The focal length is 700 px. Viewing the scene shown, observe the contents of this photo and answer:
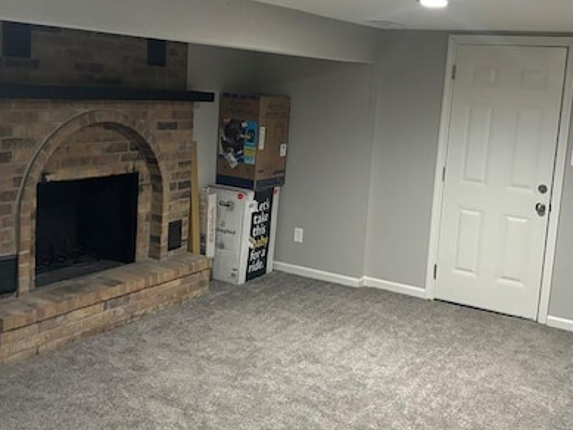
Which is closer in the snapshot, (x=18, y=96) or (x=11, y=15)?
(x=11, y=15)

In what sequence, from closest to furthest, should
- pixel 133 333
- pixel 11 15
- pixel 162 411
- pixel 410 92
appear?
pixel 11 15
pixel 162 411
pixel 133 333
pixel 410 92

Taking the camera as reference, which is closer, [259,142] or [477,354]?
[477,354]

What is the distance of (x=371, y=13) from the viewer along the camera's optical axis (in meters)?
3.92

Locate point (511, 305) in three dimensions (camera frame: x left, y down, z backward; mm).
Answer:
(-1600, 640, -4944)

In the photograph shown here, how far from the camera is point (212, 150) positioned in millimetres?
5393

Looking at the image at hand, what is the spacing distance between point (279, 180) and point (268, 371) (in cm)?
199

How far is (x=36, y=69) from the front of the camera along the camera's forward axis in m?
3.90

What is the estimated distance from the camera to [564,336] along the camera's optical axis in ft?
15.2

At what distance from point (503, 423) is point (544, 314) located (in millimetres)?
1596

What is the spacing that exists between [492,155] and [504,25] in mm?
990

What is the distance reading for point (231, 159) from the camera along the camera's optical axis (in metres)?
5.33

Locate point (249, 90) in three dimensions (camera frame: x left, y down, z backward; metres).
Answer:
(0.30, -1.02, -5.66)

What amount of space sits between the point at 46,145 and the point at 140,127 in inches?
27.6

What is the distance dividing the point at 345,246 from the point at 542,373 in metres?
1.89

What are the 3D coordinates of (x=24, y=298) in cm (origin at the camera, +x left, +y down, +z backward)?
(145, 46, -395)

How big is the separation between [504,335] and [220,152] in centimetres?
246

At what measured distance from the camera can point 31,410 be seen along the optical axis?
330 cm

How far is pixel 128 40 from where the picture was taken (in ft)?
14.5

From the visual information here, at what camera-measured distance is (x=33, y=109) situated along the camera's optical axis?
3835 millimetres

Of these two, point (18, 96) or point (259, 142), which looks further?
point (259, 142)

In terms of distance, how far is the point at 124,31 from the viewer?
3033 millimetres

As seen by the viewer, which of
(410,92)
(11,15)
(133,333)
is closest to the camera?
(11,15)
